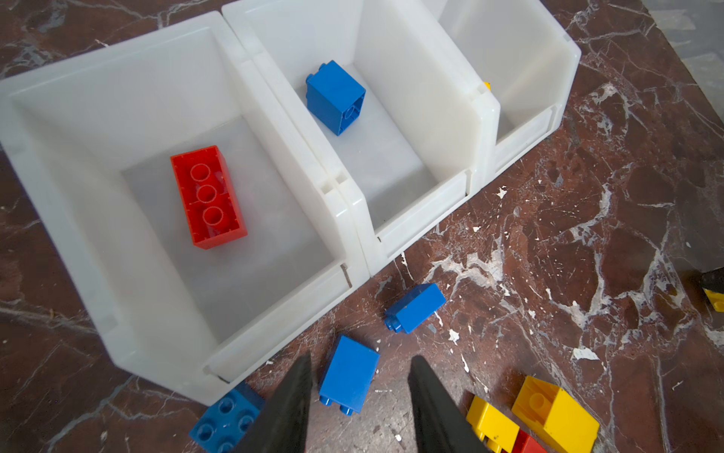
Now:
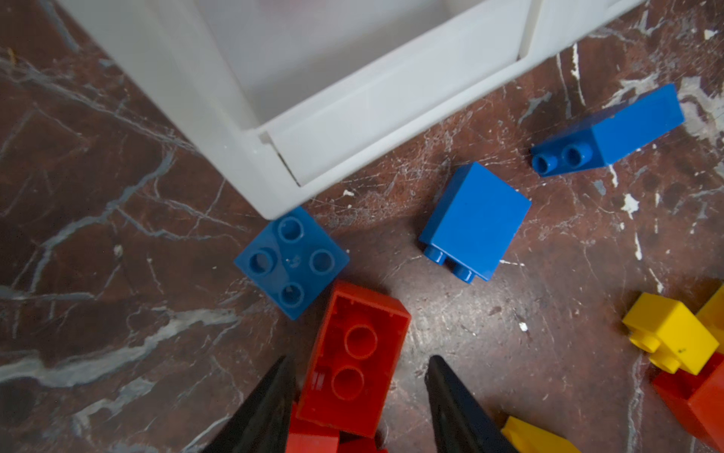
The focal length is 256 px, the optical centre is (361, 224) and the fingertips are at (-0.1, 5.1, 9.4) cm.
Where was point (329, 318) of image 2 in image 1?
out of view
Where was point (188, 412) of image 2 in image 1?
out of view
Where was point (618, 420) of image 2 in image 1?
out of view
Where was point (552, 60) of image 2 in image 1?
[390, 262]
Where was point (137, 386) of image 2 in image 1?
out of view
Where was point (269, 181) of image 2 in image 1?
[210, 389]
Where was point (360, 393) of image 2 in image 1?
out of view
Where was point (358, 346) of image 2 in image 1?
out of view
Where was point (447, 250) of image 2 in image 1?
[331, 396]
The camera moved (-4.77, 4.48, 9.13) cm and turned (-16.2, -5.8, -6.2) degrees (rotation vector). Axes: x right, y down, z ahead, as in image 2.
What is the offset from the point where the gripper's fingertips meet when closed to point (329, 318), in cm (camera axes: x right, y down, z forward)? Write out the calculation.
Match in image 1: out of view, so can't triangulate
Depth by eye ~ 9.6 cm
Right of the camera ~ -1.2 cm
Down from the camera ~ 3.3 cm
From the fingertips = (right, down, depth) - fingertips = (-1.2, 3.3, 9.6) - (-0.1, 5.1, 9.4) = (-1.1, -1.8, 0.2) cm
If I closed now, would that point be between the fingertips? maybe
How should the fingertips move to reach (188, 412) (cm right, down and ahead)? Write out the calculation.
Match in image 1: out of view, so can't triangulate
Depth by eye ~ 11.6 cm
Right of the camera ~ -7.9 cm
Down from the camera ~ 8.0 cm
From the fingertips = (right, down, depth) - fingertips = (-7.9, 8.0, 11.6) - (-0.1, 5.1, 9.4) = (-7.8, 2.9, 2.2) cm
If I closed now, would that point be between the fingertips? no
